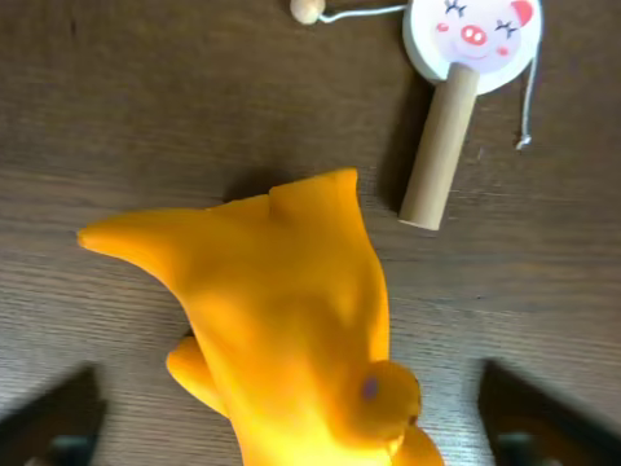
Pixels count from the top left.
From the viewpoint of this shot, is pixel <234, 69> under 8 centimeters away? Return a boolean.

false

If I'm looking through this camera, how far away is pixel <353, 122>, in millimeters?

about 170 millimeters

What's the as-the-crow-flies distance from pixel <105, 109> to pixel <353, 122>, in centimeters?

about 9.7 centimeters

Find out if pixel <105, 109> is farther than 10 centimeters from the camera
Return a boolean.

true

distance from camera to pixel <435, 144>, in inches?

about 6.4 inches

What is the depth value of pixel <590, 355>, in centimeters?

about 19.3 centimeters

